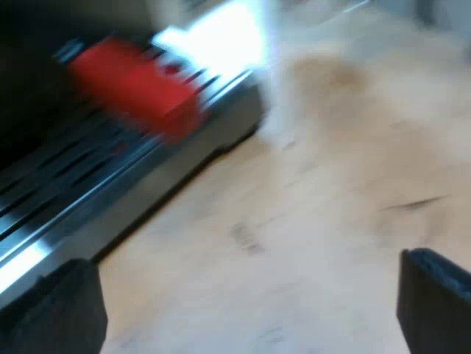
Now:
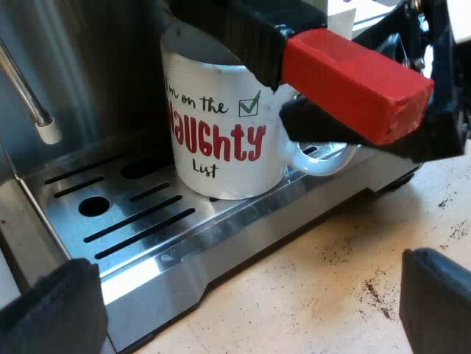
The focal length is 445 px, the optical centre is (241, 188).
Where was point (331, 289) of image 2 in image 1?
[200, 243]
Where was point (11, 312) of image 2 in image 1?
on the gripper
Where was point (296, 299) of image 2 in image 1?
[170, 258]
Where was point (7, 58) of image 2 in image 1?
out of view
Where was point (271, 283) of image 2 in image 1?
[146, 250]
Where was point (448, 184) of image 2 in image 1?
[292, 126]
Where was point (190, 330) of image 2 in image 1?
hidden
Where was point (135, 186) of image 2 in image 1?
out of view
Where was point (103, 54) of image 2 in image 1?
out of view
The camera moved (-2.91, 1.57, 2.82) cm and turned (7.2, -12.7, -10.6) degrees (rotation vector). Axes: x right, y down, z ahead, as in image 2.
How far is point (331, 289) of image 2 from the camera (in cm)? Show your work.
In image 1: (200, 243)
Lens distortion: small
Corrected for the turn = (200, 243) rotated by (-7.2, 12.7, 10.6) degrees = (284, 301)
Disparity in x = 284 - 331 = -47 px
Pixels from centre = 284 - 241 = 43 px
Depth = (focal length · move right - pixels from centre · move ahead) / disparity = (445 · (-2.91) - 43 · 2.82) / (-47) = (-1294.95 - 121.26) / (-47) = -1416.21 / (-47) = 30.1 cm
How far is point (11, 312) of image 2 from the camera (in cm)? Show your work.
In image 1: it moves with the camera, so can't triangulate
Depth by eye ≈ 8.9 cm
